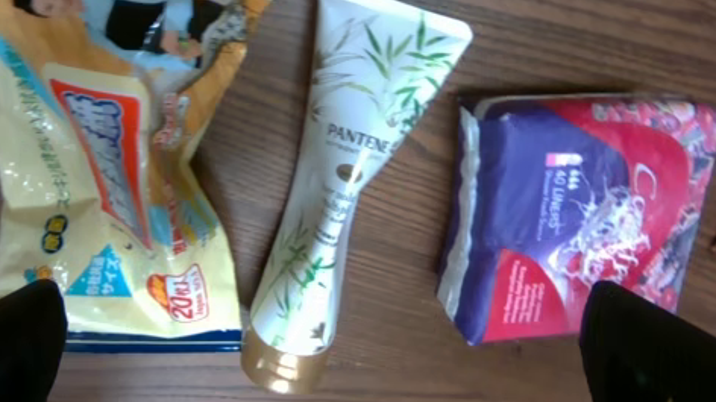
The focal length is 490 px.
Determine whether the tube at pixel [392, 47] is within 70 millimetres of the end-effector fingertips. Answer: No.
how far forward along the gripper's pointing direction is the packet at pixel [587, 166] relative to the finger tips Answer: Looks like 132 millimetres.
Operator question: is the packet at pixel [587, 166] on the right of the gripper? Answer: Yes.
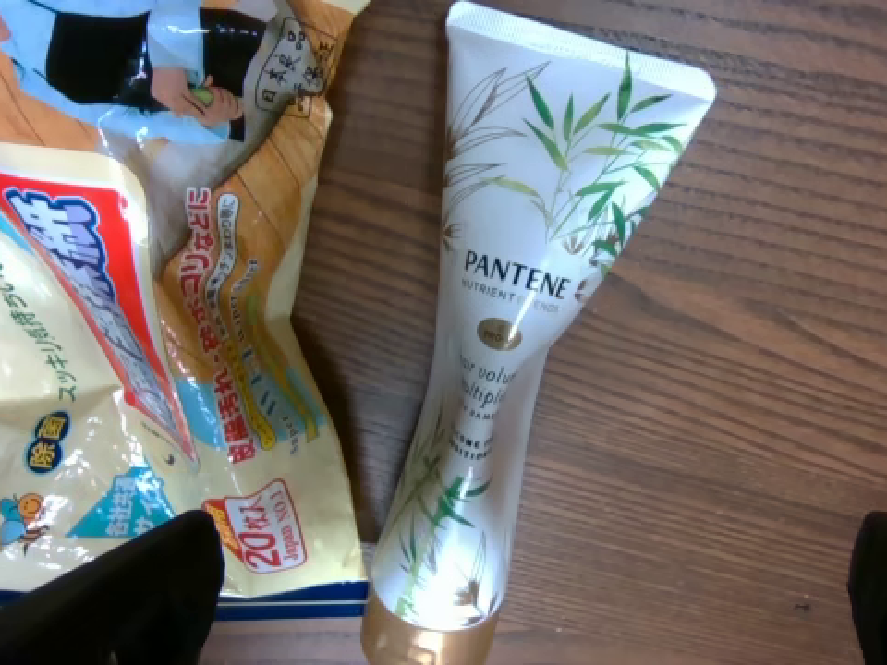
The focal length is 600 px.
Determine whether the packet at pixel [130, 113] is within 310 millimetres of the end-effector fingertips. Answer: Yes.
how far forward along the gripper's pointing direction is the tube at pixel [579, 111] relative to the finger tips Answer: Looks like 103 millimetres.
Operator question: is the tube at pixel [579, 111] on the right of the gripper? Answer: Yes.
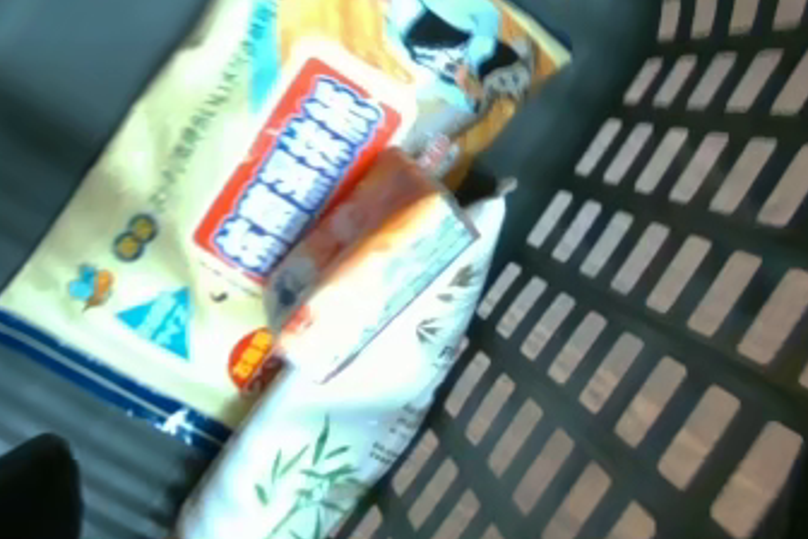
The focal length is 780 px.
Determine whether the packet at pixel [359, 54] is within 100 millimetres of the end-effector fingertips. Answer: No.
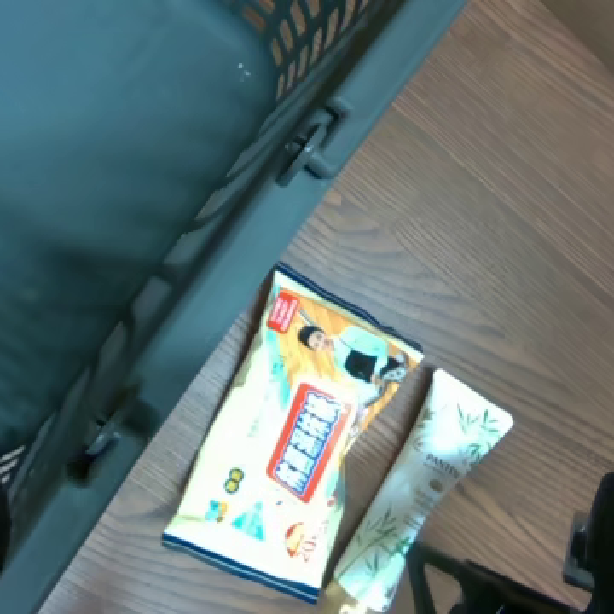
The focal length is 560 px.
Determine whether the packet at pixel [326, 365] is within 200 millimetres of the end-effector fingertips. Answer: No.
